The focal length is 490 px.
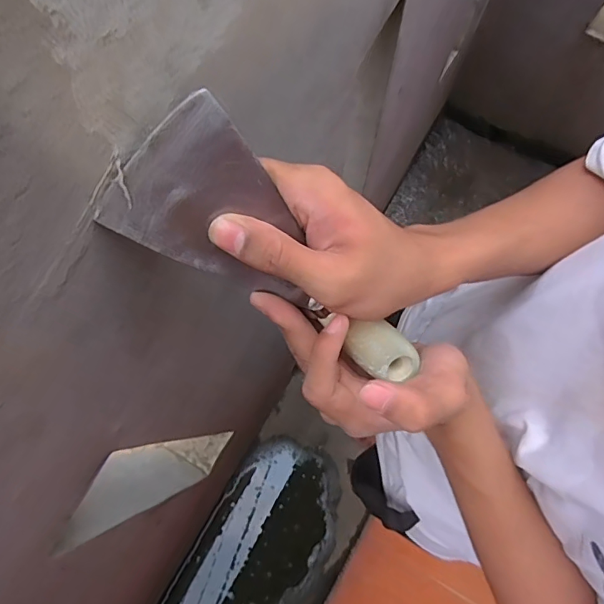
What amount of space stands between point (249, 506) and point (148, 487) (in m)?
0.833

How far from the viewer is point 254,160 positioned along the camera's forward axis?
0.224 metres

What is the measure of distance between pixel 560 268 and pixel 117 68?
28.1cm

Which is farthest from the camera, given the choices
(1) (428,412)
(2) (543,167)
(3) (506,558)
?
(2) (543,167)

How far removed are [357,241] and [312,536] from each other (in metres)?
1.407

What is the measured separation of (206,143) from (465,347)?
0.274 meters

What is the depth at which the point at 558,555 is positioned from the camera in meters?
0.331

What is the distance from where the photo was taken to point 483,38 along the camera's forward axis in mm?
1308

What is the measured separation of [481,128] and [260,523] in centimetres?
144.8

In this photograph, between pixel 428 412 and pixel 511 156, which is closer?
pixel 428 412

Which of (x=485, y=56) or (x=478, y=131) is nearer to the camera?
(x=485, y=56)

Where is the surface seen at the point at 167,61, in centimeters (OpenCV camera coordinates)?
(-5.5, -9.9, 20.2)

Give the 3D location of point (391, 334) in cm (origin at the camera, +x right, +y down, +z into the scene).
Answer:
(5.2, 1.9, 28.8)

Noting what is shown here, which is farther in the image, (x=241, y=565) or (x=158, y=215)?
(x=241, y=565)

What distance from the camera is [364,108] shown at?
0.681 m

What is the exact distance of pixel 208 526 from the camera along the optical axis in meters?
1.428

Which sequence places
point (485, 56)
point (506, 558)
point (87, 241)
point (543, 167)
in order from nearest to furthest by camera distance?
point (87, 241) < point (506, 558) < point (485, 56) < point (543, 167)

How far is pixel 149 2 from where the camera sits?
6.91 inches

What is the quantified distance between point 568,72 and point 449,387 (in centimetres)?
138.8

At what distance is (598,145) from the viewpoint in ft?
1.147

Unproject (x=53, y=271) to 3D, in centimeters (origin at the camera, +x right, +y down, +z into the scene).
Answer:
(-10.3, -1.3, 20.3)

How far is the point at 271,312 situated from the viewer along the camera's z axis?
0.826 ft

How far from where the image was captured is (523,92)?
1409mm
